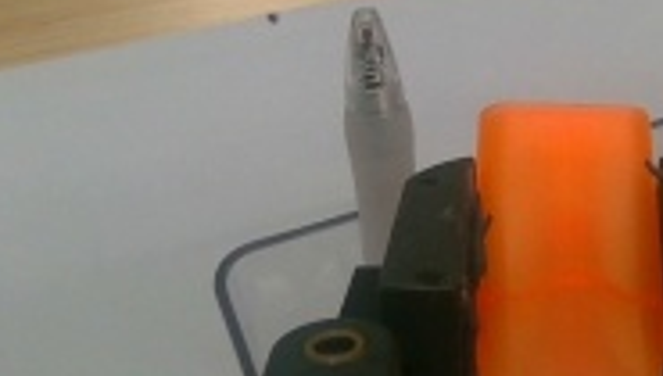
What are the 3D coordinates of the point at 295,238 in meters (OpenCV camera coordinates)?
(-0.010, 0.017, 0.264)

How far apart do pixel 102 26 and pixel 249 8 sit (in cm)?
6.1

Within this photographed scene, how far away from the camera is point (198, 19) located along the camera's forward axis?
0.359 meters

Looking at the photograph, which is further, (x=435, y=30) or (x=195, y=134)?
(x=435, y=30)

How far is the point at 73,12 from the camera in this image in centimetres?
36.1

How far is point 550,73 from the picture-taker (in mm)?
309

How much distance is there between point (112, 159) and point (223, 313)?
75 mm

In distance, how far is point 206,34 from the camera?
323 mm

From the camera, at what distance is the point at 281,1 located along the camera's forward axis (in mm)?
366

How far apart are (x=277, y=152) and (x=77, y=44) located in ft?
0.375

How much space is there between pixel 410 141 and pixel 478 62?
19.0 cm

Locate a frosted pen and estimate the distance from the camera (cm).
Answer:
(374, 116), 12.7 cm

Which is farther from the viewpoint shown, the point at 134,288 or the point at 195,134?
the point at 195,134

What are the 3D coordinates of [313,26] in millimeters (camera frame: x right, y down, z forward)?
(-5, -65, 326)

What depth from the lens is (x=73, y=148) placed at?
0.289 meters

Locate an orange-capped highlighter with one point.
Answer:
(564, 230)

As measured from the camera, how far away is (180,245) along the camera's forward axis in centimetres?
26.4

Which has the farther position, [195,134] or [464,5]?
[464,5]

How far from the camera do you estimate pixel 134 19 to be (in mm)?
359
